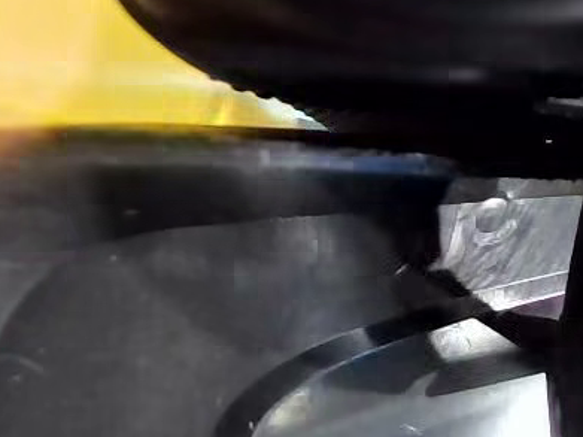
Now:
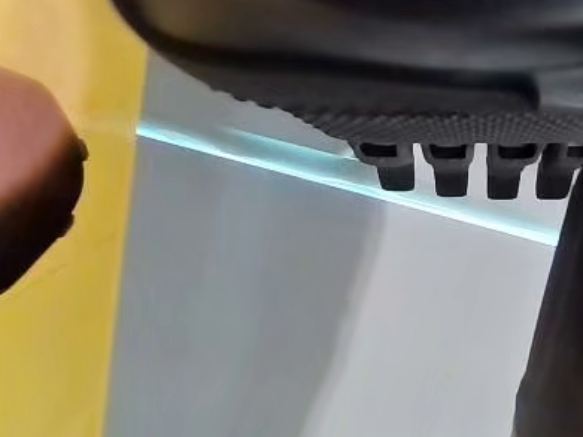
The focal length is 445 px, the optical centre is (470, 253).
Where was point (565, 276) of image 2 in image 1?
on the gripper
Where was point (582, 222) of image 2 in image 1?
on the gripper
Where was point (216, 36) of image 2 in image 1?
on the gripper
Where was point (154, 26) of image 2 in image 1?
on the gripper
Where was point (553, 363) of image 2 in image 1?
on the gripper
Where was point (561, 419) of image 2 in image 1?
on the gripper
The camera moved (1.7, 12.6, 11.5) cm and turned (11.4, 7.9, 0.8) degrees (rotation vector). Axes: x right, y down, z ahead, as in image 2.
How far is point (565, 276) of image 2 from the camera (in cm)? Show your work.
Match in image 1: it moves with the camera, so can't triangulate
Depth by eye ≈ 6.4 cm
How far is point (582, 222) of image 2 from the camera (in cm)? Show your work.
Match in image 1: it moves with the camera, so can't triangulate
Depth by eye ≈ 6.1 cm
